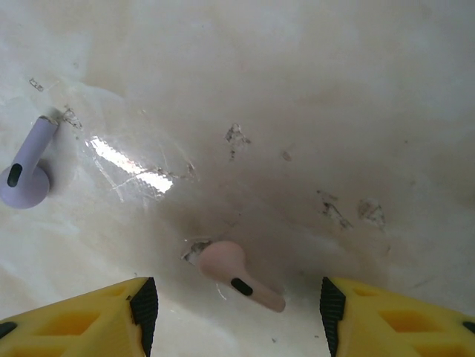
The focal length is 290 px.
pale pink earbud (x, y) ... (x=234, y=274)
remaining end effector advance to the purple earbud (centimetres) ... 1.5
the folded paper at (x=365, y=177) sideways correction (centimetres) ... no folded paper in this image
